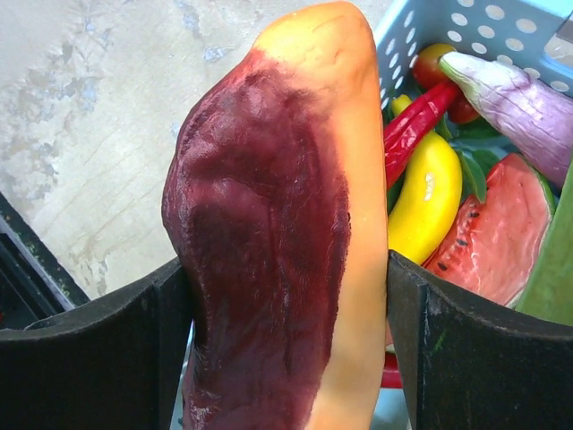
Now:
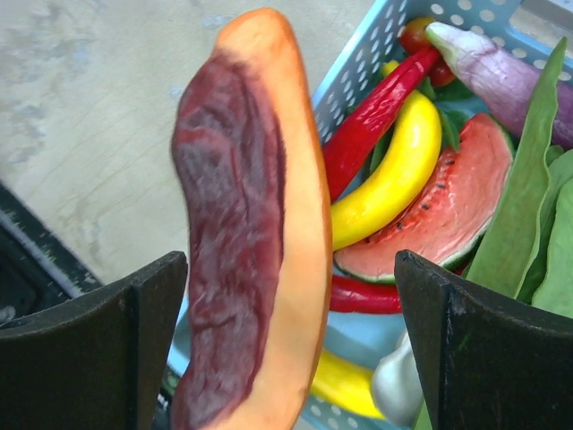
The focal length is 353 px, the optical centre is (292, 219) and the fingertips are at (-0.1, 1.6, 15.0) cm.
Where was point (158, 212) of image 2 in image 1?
[160, 254]
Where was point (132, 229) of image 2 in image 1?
[136, 270]
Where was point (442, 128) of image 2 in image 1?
[463, 174]
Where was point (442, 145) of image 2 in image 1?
[463, 194]
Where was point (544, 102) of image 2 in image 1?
out of view
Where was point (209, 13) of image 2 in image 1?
[211, 46]
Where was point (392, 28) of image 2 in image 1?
[400, 61]
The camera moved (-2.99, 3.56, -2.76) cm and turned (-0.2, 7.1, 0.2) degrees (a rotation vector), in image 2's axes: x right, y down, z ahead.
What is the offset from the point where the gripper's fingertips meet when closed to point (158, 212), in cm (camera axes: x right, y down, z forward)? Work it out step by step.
In image 1: (160, 254)
Lens distortion: small
Without the rotation = (160, 254) rotated by (0.2, -7.1, -0.2) degrees = (108, 255)
Parallax in x = 108 − 158 = -50 px
Pixels from centre = 108 − 292 = -184 px
Depth = (focal length × move right − pixels from centre × move ahead) / parallax = (353 × (-2.99) − (-184) × (-2.76)) / (-50) = (-1055.47 − 507.84) / (-50) = -1563.31 / (-50) = 31.3 cm
Right of the camera = (x − centre x) × depth / focal length = (158 − 292) × 31.3 / 353 = -11.9 cm
Down from the camera = (y − centre y) × depth / focal length = (212 − 219) × 31.3 / 353 = -0.6 cm
From the fingertips = (right, down, depth) − fingertips = (-11.9, -0.6, 31.3) − (-0.1, 1.6, 15.0) = (-11.8, -2.2, 16.3) cm
Between the fingers? no
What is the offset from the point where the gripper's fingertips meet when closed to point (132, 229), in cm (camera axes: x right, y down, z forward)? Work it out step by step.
In image 1: (136, 270)
Lens distortion: small
Without the rotation = (136, 270) rotated by (0.2, -7.1, -0.2) degrees = (81, 273)
Parallax in x = 81 − 132 = -51 px
Pixels from centre = 81 − 292 = -211 px
Depth = (focal length × move right − pixels from centre × move ahead) / parallax = (353 × (-2.99) − (-211) × (-2.76)) / (-51) = (-1055.47 − 582.36) / (-51) = -1637.83 / (-51) = 32.1 cm
Right of the camera ≈ -14.8 cm
Down from the camera ≈ 0.9 cm
From the fingertips = (right, down, depth) − fingertips = (-14.8, 0.9, 32.1) − (-0.1, 1.6, 15.0) = (-14.7, -0.7, 17.1) cm
Between the fingers? no
